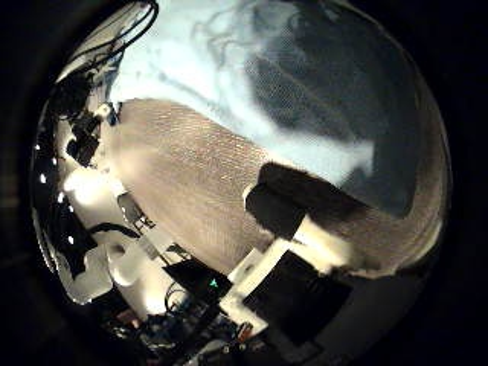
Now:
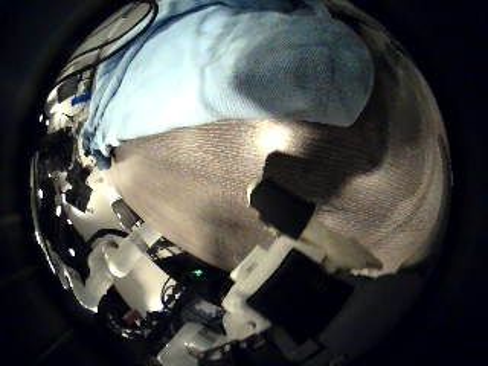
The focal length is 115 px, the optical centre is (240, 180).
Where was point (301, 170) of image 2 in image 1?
moved
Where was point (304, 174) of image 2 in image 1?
moved
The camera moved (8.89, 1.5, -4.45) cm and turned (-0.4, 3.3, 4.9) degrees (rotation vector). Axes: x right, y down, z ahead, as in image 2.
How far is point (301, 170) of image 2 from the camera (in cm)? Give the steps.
Match in image 1: it moved, so can't triangulate
Depth by eye ≈ 6.7 cm
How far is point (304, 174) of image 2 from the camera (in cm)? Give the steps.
Match in image 1: it moved, so can't triangulate
Depth by eye ≈ 6.7 cm
